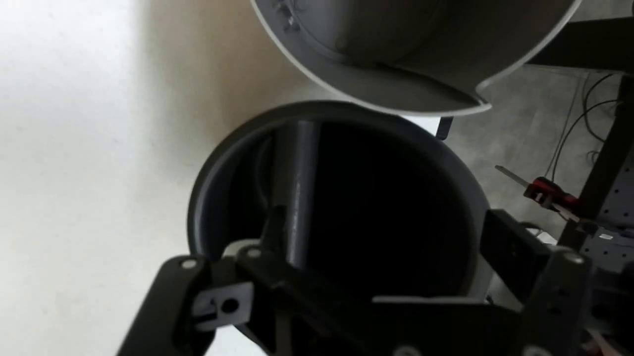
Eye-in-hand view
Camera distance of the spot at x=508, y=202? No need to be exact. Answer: 141 cm.
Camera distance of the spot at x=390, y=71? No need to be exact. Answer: 27 cm.
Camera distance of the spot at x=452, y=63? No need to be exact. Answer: 22 cm.
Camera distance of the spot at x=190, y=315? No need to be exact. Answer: 9 cm.
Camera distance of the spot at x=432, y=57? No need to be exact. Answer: 26 cm.
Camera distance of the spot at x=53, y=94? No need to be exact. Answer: 31 cm.
